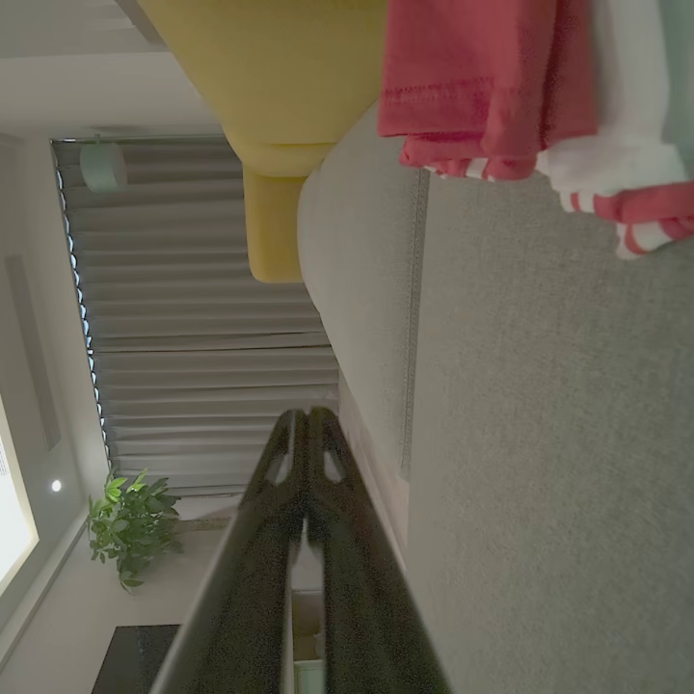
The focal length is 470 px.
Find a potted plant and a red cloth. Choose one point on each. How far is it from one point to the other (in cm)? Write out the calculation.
Potted plant: at (132, 517), depth: about 309.4 cm
Red cloth: at (488, 94), depth: about 22.6 cm
Offset across the image: about 155.6 cm
Depth offset = 309.4 - 22.6 = 286.8 cm
Straight-line distance = sqrt(offset across the image^2 + depth offset^2) = sqrt(155.6^2 + 286.8^2) = 326.3 cm
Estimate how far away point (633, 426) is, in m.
0.262
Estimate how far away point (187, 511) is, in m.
3.434
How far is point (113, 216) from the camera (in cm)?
263.5
